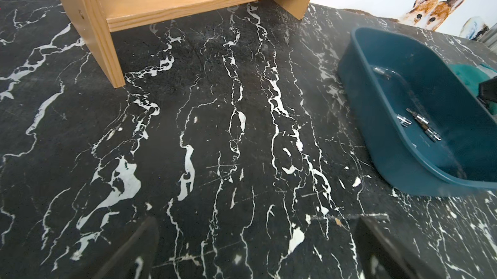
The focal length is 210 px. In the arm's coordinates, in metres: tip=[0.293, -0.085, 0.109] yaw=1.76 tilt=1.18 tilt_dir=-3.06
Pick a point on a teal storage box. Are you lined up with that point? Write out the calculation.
Teal storage box: at (470, 162)
Where the gripper would land if it went straight down: (226, 258)
Error right in the image: about 0.307 m
Error up in the image: about 0.104 m
Image right, in the arm's axes = (cos(yaw), sin(yaw)) = (cos(1.76), sin(1.76)) = (-0.188, 0.982)
Image up, in the arm's axes = (-sin(yaw), cos(yaw)) = (-0.982, -0.188)
Move = error right * image right + error up * image up = 0.307 * (-0.188, 0.982) + 0.104 * (-0.982, -0.188) = (-0.160, 0.282) m
New position = tip + move = (0.293, -0.085) + (-0.160, 0.282) = (0.133, 0.197) m
Length of the move = sqrt((-0.160)^2 + 0.282^2) = 0.324 m
Lined up (within 0.02 m)? 0.324 >= 0.02, so no
